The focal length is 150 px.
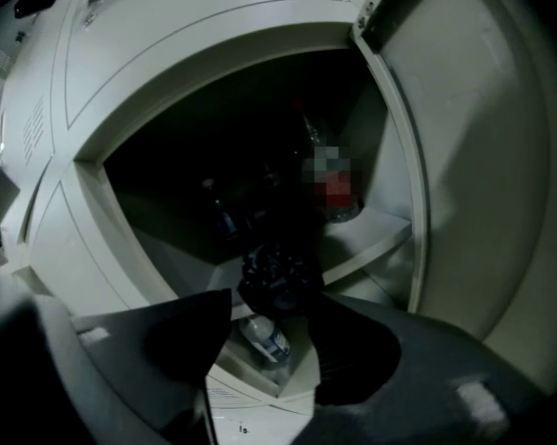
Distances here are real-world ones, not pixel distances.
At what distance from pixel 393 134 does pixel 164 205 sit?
1.128ft

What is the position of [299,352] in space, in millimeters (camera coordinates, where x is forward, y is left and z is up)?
(251, -46, -262)

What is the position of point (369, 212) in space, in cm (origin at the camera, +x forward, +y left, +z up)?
(23.5, -15.4, 1.7)

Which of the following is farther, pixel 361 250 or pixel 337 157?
pixel 337 157

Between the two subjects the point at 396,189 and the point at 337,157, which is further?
the point at 337,157

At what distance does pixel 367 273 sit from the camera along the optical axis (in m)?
0.356

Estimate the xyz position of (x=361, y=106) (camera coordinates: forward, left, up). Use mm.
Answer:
(150, -107, 146)

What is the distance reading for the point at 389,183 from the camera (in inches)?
6.92

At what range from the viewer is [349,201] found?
23.2cm

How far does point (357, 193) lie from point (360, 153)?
0.068m

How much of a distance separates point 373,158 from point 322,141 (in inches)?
3.03

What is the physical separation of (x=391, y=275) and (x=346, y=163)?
9.10 inches

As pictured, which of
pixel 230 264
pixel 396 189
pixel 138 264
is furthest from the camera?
pixel 230 264

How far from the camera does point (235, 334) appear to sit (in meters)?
0.228

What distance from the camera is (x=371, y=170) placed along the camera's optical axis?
19.9 centimetres

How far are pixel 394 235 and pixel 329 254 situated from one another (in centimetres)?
8.9

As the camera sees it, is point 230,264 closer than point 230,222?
Yes

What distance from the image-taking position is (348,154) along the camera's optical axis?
8.82 inches

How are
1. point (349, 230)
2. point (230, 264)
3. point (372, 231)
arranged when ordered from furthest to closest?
1. point (230, 264)
2. point (349, 230)
3. point (372, 231)

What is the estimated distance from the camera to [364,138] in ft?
0.586

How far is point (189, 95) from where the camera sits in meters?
0.079

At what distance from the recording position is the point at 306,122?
20.1cm

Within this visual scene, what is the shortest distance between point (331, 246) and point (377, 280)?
8.58 inches
